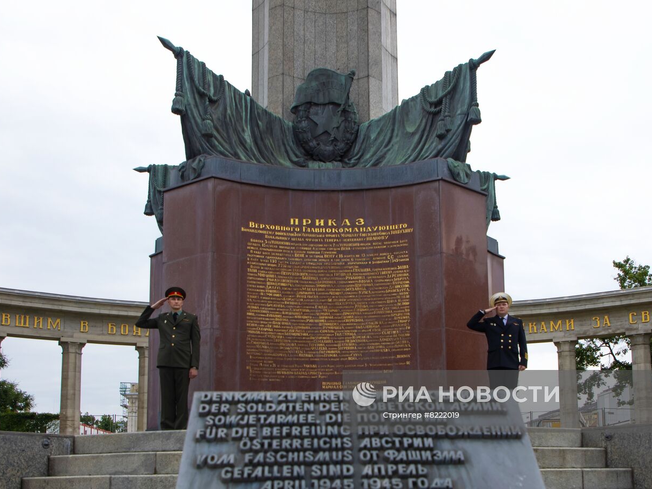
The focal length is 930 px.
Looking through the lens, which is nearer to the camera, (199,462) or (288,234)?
(199,462)

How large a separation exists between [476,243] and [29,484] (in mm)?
8501

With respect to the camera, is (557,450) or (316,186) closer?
(557,450)

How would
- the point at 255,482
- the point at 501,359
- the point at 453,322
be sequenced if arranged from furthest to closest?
the point at 453,322 > the point at 501,359 > the point at 255,482

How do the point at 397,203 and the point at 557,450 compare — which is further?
the point at 397,203

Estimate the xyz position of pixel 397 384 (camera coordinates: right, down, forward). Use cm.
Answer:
(118, 231, 1522)

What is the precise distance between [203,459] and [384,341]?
643cm

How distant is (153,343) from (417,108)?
6.84 meters

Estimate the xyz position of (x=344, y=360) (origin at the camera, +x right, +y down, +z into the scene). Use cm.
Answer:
(31, 194, 1555)

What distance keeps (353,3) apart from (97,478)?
1237 cm

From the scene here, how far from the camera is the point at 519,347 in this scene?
43.7 ft

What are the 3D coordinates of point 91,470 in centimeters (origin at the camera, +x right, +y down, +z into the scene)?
(-316, 304, 1251)

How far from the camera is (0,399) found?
56.0m

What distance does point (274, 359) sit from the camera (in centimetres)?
1545

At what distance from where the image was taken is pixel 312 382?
15436mm

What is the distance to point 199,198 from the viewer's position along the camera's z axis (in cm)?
1631

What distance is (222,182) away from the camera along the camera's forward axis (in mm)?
16254

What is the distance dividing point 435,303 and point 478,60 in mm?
5143

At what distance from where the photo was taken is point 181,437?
12.4 meters

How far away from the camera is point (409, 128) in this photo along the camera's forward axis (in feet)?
59.5

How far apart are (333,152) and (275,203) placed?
217 centimetres

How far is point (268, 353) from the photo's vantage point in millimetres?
15449

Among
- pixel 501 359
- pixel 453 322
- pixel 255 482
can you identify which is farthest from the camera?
pixel 453 322
